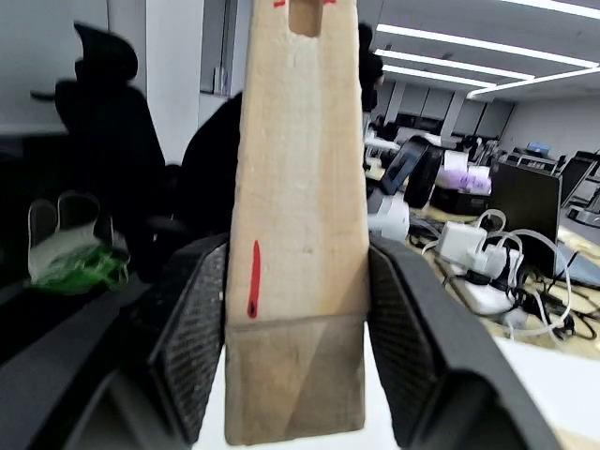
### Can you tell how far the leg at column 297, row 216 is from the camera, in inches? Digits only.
3.2

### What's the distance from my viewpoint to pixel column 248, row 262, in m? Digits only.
0.076

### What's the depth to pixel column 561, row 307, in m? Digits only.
0.559

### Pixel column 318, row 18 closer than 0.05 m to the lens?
No.

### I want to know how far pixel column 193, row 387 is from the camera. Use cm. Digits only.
6.1

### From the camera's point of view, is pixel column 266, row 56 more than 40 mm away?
Yes.

